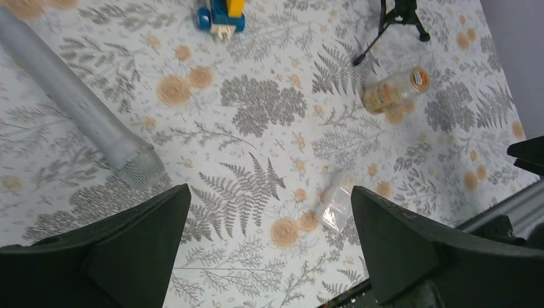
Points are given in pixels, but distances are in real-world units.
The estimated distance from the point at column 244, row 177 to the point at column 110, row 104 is 18.4 cm.
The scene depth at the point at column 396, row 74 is 40.5 cm.
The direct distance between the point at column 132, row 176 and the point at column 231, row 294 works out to 18.7 cm.
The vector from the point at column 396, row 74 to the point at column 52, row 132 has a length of 44.6 cm.
